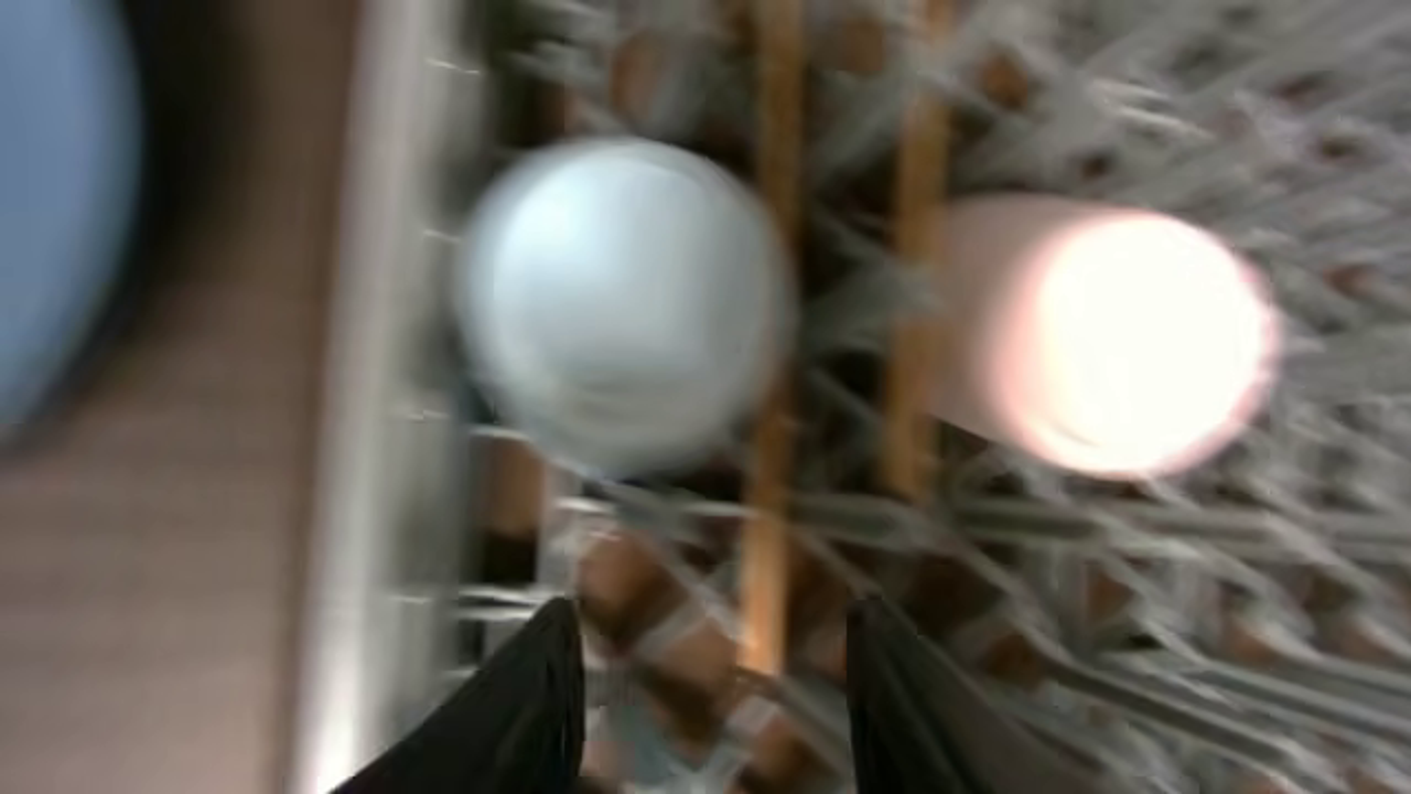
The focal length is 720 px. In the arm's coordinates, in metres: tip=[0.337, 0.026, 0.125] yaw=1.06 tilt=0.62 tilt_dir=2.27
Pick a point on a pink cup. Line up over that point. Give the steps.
Pink cup: pixel (1110, 340)
Going straight down, the gripper lands at: (596, 564)
Error right in the image ≈ 0.094 m
Error up in the image ≈ 0.054 m
Image right, in the arm's axes = (cos(yaw), sin(yaw)) = (cos(1.06), sin(1.06)) = (0.489, 0.872)
Image up, in the arm's axes = (-sin(yaw), cos(yaw)) = (-0.872, 0.489)
Move = error right × image right + error up × image up = 0.094 × (0.489, 0.872) + 0.054 × (-0.872, 0.489) = (-0.001, 0.108) m
Target = tip + move = (0.337, 0.026) + (-0.001, 0.108) = (0.336, 0.134) m
Length of the move = √((-0.001)² + 0.108²) = 0.108 m
Lined up to begin with (within 0.02 m)? 0.108 ≥ 0.02, so no
